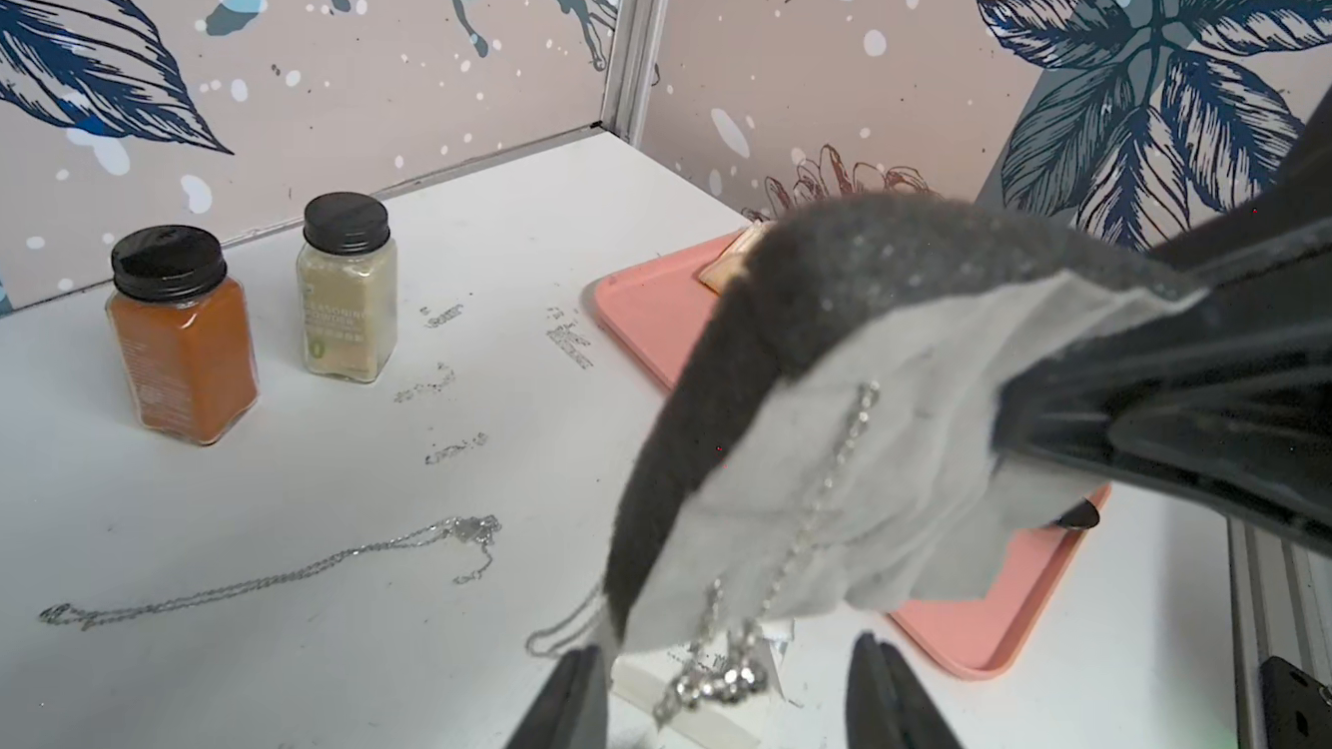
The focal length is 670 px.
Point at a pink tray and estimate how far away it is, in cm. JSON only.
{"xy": [653, 307], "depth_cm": 56.0}
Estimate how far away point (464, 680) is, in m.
0.316
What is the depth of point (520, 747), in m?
0.073
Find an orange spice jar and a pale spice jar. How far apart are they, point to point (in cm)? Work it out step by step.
Orange spice jar: at (181, 319), depth ≈ 32.2 cm
Pale spice jar: at (346, 261), depth ≈ 37.8 cm
Gap in the image plane ≈ 5.6 cm
Depth gap = 37.8 - 32.2 = 5.6 cm
Straight-line distance = √(gap in the image plane² + depth gap²) = √(5.6² + 5.6²) = 7.9 cm
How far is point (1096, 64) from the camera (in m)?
0.567
